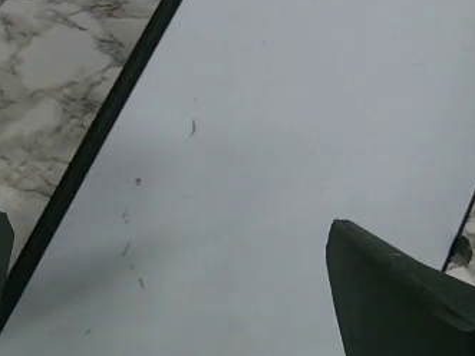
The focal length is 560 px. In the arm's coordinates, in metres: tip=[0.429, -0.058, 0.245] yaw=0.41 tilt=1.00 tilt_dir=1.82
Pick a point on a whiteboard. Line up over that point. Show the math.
Whiteboard: pixel (333, 75)
Where the gripper would land: (128, 230)
Offset right in the picture ≈ 0.102 m
Offset up in the picture ≈ 0.072 m
Picture right, in the arm's axes = (cos(yaw), sin(yaw)) = (cos(0.41), sin(0.41)) = (0.917, 0.399)
Picture up, in the arm's axes = (-sin(yaw), cos(yaw)) = (-0.399, 0.917)
Move = offset right * picture right + offset up * picture up = 0.102 * (0.917, 0.399) + 0.072 * (-0.399, 0.917) = (0.065, 0.107) m
Goal = tip + move = (0.429, -0.058) + (0.065, 0.107) = (0.494, 0.049) m
Distance to move = sqrt(0.065^2 + 0.107^2) = 0.125 m
Lined up before the move (within 0.02 m)? 0.125 >= 0.02, so no
